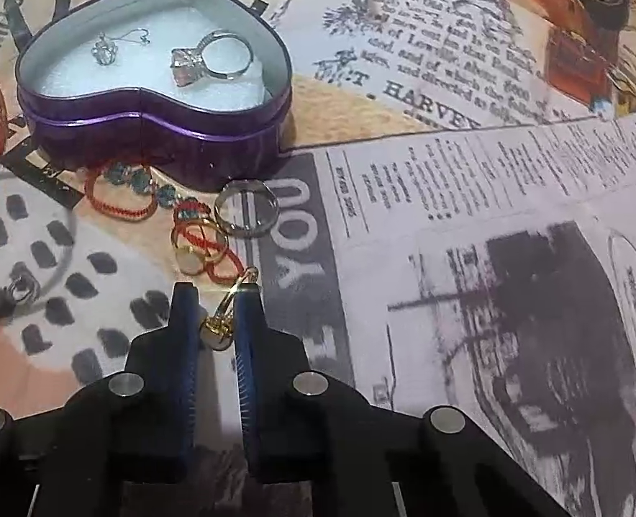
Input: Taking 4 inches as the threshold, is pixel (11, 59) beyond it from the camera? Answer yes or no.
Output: Yes.
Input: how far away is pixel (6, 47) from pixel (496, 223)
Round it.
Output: 11 inches.
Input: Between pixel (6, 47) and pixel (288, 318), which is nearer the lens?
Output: Pixel (288, 318).
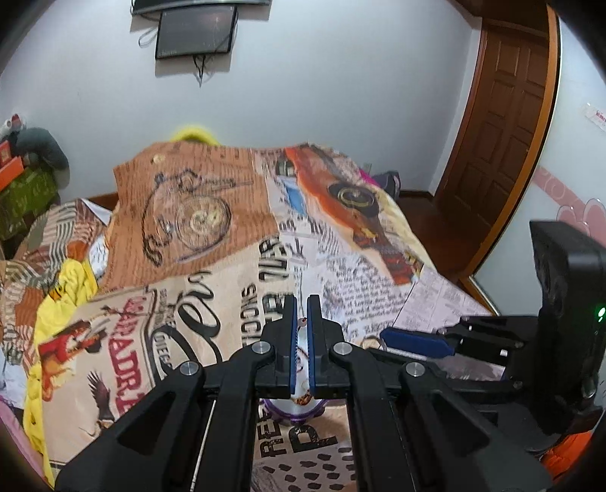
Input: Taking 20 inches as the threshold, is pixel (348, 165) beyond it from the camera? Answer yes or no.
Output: Yes.
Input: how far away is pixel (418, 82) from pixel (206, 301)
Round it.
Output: 73 inches.
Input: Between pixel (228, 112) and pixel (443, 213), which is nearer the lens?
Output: Pixel (228, 112).
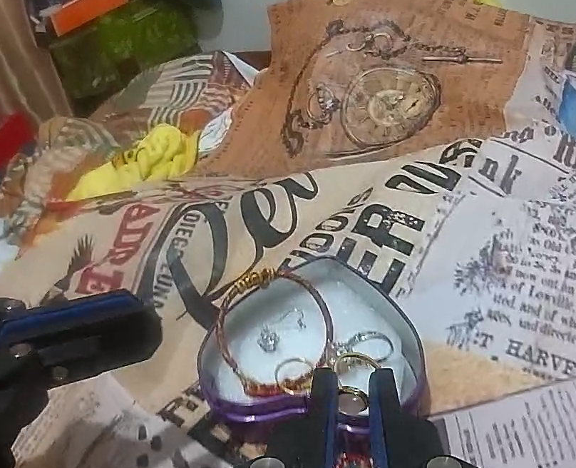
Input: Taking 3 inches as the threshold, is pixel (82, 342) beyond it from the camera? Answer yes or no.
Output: Yes.
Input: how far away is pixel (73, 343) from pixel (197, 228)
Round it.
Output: 8 inches.
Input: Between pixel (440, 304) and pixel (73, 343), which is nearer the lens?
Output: Pixel (73, 343).
